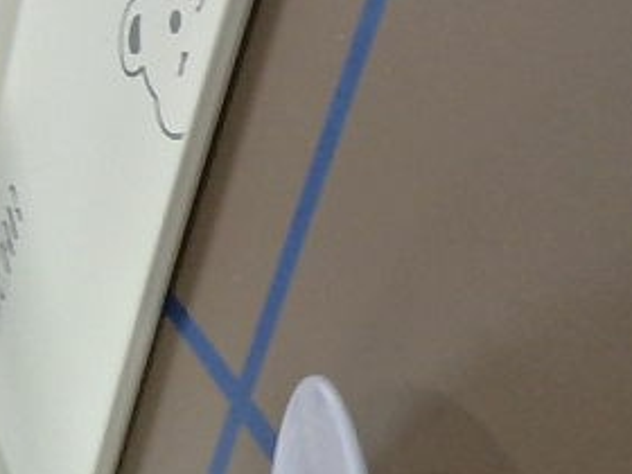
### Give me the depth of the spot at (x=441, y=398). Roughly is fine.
About 27 centimeters from the camera.

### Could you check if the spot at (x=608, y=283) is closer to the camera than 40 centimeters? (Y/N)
Y.

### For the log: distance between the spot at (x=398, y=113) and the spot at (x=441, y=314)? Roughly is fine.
Looks like 6 centimeters.

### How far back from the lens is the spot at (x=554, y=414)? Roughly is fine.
Its depth is about 24 centimeters.

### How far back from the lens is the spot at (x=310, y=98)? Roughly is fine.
I'd say 34 centimeters.

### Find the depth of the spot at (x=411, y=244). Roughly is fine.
It's about 29 centimeters away.

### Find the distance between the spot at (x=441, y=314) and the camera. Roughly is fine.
Close to 28 centimeters.

